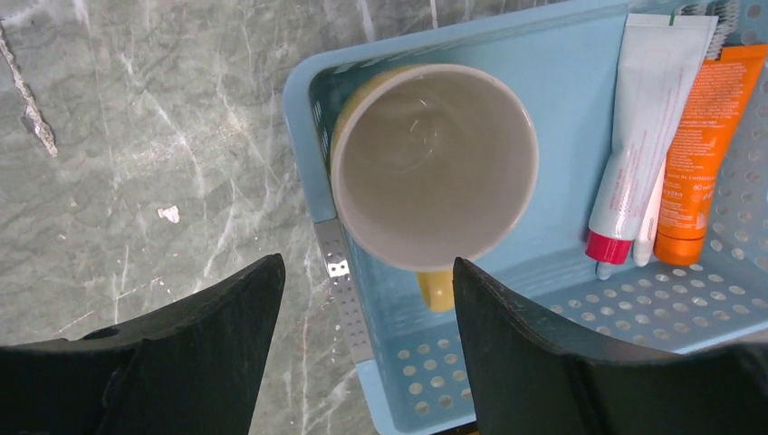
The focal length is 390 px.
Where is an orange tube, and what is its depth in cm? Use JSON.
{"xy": [726, 79], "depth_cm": 24.4}
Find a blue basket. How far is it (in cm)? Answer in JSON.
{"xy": [670, 308], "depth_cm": 27.1}
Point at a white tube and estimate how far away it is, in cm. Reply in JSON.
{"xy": [665, 43], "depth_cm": 23.9}
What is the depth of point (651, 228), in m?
0.293
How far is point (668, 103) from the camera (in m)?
0.241
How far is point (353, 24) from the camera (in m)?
0.219
